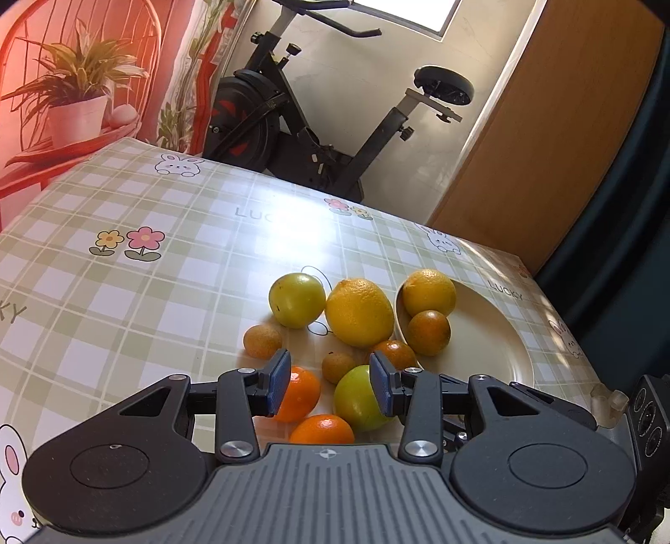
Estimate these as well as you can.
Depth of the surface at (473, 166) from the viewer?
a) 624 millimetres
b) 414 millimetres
a
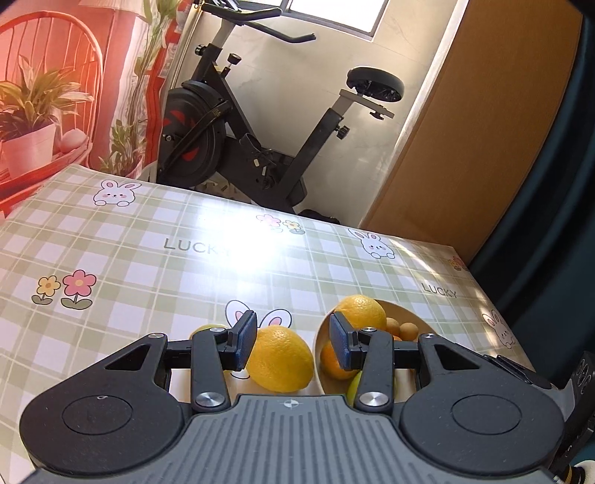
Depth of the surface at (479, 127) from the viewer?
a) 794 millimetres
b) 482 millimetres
b
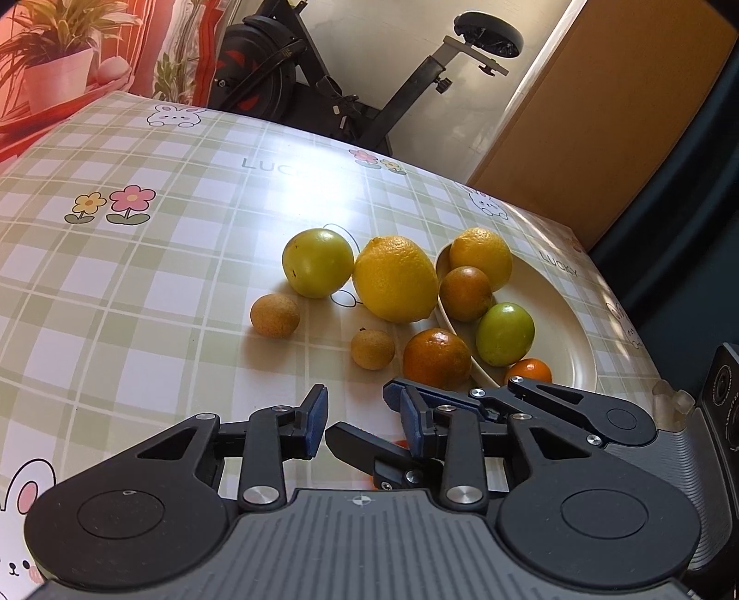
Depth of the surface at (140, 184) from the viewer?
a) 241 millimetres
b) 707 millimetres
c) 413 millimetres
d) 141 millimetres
a
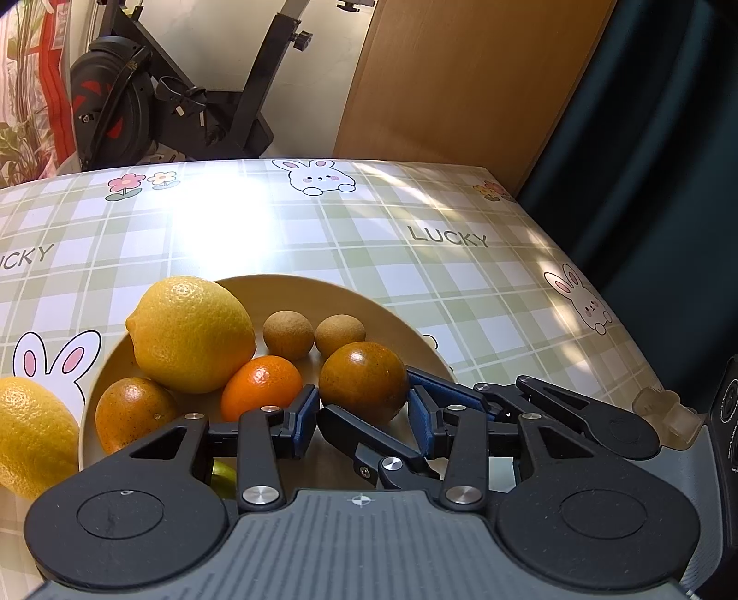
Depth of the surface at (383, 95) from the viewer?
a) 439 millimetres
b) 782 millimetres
a
